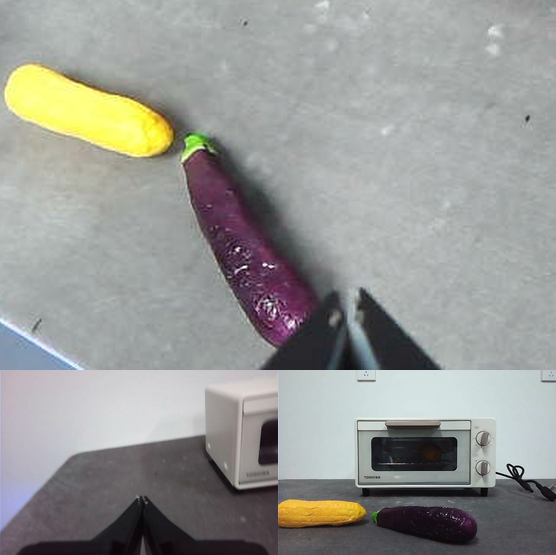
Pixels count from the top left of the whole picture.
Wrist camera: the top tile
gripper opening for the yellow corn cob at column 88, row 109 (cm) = 3.5
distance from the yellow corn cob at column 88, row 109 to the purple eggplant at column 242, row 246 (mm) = 156
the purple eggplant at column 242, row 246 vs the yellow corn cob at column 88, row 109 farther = yellow corn cob
